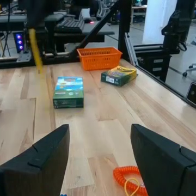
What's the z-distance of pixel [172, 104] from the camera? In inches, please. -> 17.4 in
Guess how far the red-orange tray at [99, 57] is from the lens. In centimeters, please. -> 64.0 cm
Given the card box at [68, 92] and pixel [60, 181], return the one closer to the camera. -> pixel [60, 181]
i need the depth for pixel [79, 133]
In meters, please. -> 0.340 m
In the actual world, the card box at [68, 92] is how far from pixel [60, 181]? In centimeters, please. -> 36.0 cm
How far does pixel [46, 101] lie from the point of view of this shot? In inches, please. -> 17.7 in
